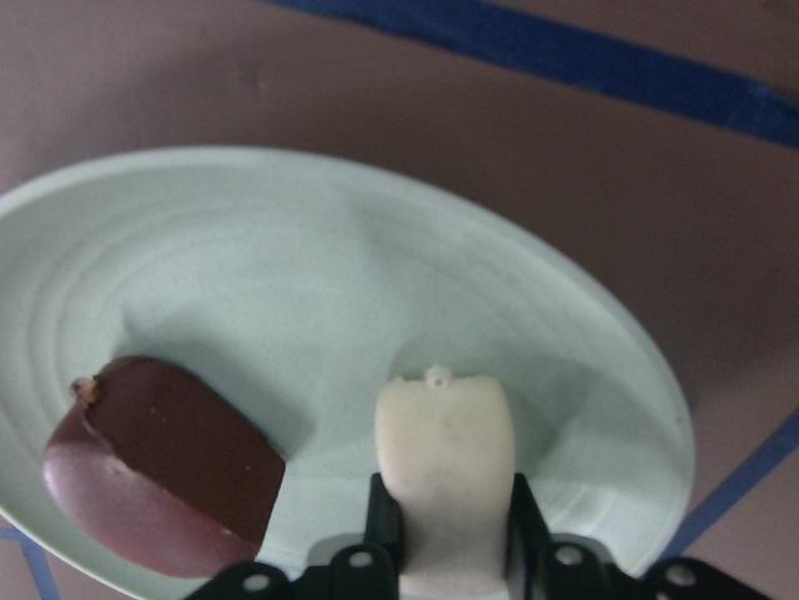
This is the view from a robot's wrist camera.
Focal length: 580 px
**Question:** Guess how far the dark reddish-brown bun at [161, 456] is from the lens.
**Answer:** 14.2 cm.

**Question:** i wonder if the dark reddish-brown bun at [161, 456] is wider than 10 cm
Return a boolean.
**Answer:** False

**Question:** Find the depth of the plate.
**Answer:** 13.3 cm.

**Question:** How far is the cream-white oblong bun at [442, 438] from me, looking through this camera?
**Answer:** 14.0 cm.

